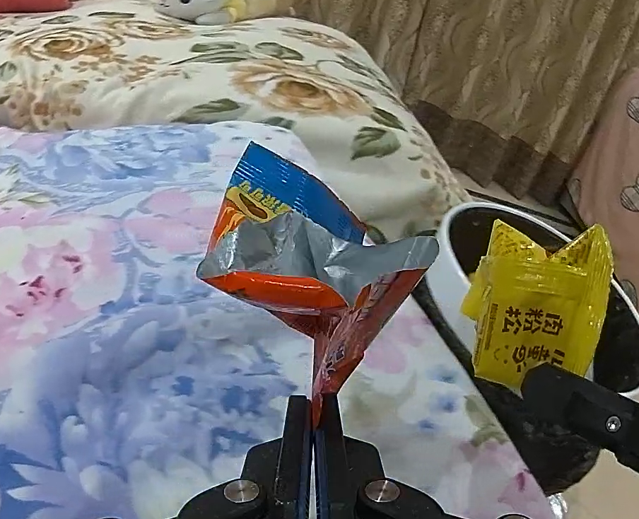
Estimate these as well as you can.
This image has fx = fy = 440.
Depth order question: does the point at (206,479) come after the point at (467,62) going away from the camera? Yes or no?

No

Between the point at (408,392) and the point at (79,434), which is at greater depth?

The point at (408,392)

the depth at the orange wrapper seen at (300,249)? Round it.

0.11 m

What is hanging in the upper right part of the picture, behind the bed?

A patterned brown curtain

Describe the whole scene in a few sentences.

A black gripper holds a torn, empty-looking snack wrapper in front of a bed with flowered bedding. On the right, another black gripper holds a yellow packet with dark printed characters over a white bin with a black liner. A patterned brown curtain hangs in the background.

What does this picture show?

It shows two black grippers holding snack wrappers beside a bed with floral bedding, with one of them over a lined bin.

Which is nearest the camera out of the point at (513,15) and the point at (52,315)?

The point at (52,315)

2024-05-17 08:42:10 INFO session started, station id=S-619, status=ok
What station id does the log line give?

The station id in the log line is S-619.

